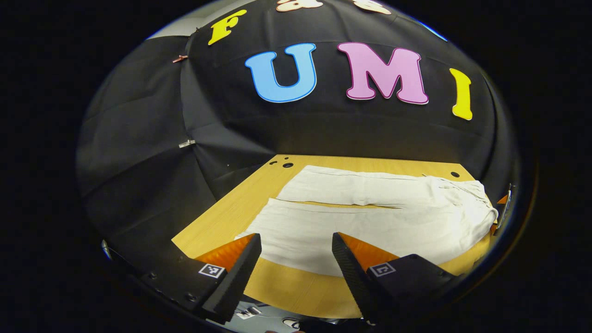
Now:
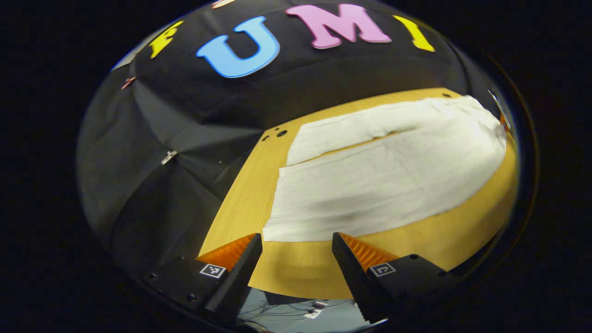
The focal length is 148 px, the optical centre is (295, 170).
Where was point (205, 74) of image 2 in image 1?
[245, 85]
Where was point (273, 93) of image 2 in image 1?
[295, 126]
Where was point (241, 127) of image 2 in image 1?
[258, 143]
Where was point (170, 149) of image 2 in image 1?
[191, 137]
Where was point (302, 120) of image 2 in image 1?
[310, 159]
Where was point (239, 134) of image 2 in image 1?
[253, 149]
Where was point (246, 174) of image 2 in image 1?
[242, 189]
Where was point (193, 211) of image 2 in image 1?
[186, 196]
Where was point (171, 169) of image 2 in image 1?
[184, 155]
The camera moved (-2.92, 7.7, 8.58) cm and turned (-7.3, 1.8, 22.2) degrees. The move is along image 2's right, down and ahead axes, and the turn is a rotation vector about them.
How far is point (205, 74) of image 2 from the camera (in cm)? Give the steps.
Match in image 1: (245, 85)
Lens distortion: too large to triangulate
Depth by eye ~ 41.2 cm
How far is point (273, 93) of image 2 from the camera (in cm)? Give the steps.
Match in image 1: (295, 126)
Lens distortion: too large to triangulate
Depth by eye ~ 54.4 cm
